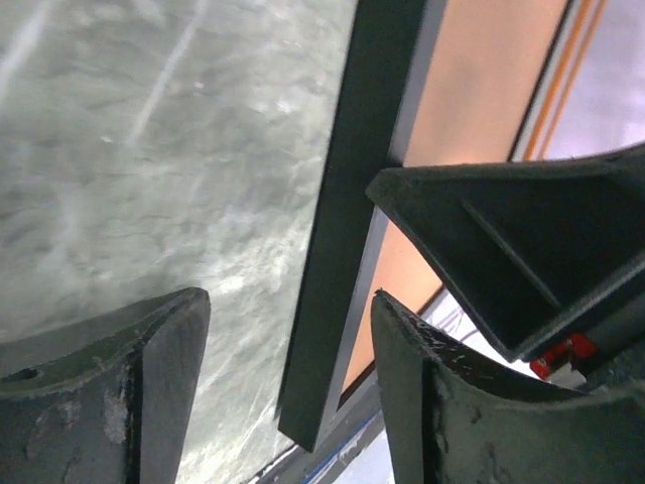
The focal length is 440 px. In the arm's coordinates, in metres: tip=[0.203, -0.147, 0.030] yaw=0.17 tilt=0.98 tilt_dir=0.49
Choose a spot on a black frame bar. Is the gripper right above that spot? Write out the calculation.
Black frame bar: pixel (395, 25)
Going straight down, the gripper lands at: (232, 268)
Error right in the picture ≈ 0.076 m
Error up in the picture ≈ 0.074 m
Picture right, in the arm's axes = (cos(yaw), sin(yaw)) = (cos(0.17), sin(0.17)) = (0.986, 0.169)
Picture up, in the arm's axes = (-sin(yaw), cos(yaw)) = (-0.169, 0.986)
Move = error right * picture right + error up * picture up = 0.076 * (0.986, 0.169) + 0.074 * (-0.169, 0.986) = (0.062, 0.086) m
Goal = tip + move = (0.203, -0.147) + (0.062, 0.086) = (0.265, -0.061) m
Distance to move = sqrt(0.062^2 + 0.086^2) = 0.106 m
Lined up (within 0.02 m)? 0.106 >= 0.02, so no
